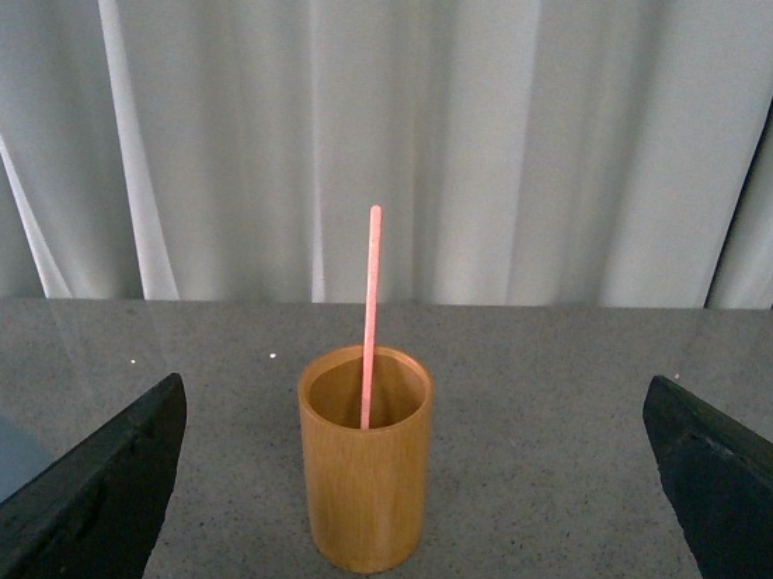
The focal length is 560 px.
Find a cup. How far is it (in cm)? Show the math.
Pixel: (365, 475)
Endpoints: (305, 459), (427, 459)
Size in pixels = 427 - 305 = 122 px
Real size ≈ 7.3 cm
Depth = focal length · real size / size in pixels = 560 · 7.3 / 122 = 33.5 cm
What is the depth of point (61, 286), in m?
0.667
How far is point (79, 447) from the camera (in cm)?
7.8
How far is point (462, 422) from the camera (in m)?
0.488
